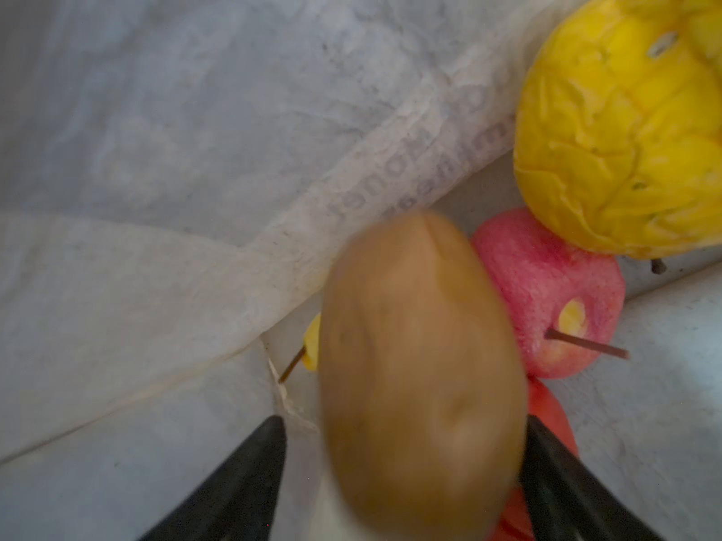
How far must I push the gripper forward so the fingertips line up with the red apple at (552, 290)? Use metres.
Roughly 0.020 m.
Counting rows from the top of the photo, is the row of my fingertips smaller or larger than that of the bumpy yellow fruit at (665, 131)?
The row number is larger for the fingertips.
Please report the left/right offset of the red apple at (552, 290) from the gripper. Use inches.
Looks like 1.9 in to the right.
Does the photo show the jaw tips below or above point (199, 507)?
The jaw tips appear above point (199, 507) in the photo.
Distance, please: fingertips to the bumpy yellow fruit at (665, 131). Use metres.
The bumpy yellow fruit at (665, 131) is 0.096 m away.
